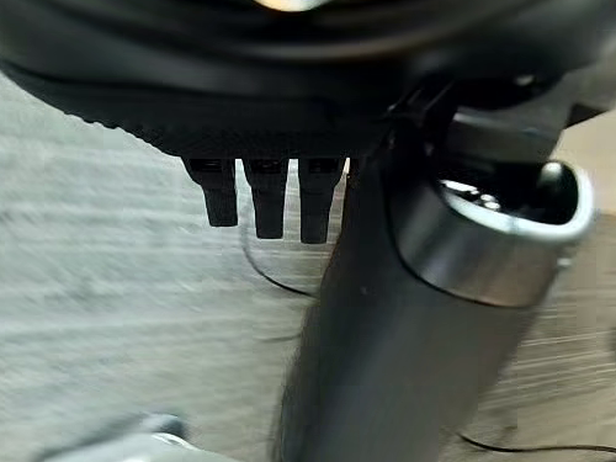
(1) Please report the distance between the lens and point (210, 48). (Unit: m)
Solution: 0.049m
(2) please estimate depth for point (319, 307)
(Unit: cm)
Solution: 7.8cm
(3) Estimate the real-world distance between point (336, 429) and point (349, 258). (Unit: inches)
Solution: 1.5in
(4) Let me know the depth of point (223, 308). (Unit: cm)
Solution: 59.9cm
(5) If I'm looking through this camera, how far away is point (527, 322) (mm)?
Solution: 63mm
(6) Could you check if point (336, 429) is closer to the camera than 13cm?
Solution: Yes
